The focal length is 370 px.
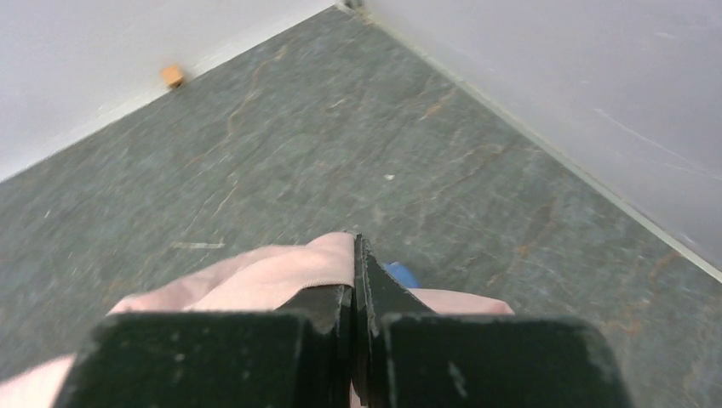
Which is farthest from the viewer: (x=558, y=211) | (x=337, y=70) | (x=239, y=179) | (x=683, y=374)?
(x=337, y=70)

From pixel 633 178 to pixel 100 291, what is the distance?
580 mm

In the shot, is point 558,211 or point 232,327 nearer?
point 232,327

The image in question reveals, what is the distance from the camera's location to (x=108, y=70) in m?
0.555

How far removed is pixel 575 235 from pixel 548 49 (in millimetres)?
190

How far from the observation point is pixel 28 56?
497mm

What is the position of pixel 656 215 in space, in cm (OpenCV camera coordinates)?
(29.6, 1.0, 36.2)

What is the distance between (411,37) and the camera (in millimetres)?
563

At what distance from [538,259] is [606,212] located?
0.275ft

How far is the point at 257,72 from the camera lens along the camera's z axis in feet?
1.889

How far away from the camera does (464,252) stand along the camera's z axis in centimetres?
35.4

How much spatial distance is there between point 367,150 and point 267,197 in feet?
0.432

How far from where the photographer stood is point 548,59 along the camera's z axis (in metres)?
0.380

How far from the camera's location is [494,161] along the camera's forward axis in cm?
40.3

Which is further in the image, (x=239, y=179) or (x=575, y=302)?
(x=239, y=179)

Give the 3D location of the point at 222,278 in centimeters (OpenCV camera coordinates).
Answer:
(-14.0, 7.5, 37.7)

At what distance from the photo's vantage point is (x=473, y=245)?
35.5 centimetres
